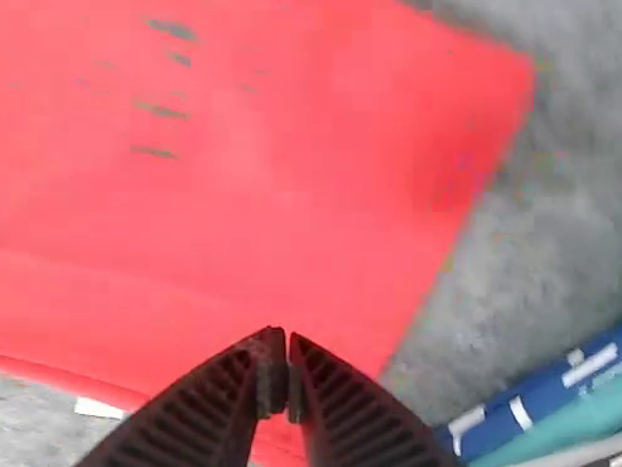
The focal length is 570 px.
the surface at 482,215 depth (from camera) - 17 cm
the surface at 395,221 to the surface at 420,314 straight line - 4 cm
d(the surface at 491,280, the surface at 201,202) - 10 cm
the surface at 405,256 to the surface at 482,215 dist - 3 cm
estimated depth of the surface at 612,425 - 17 cm
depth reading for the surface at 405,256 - 18 cm
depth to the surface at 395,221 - 18 cm
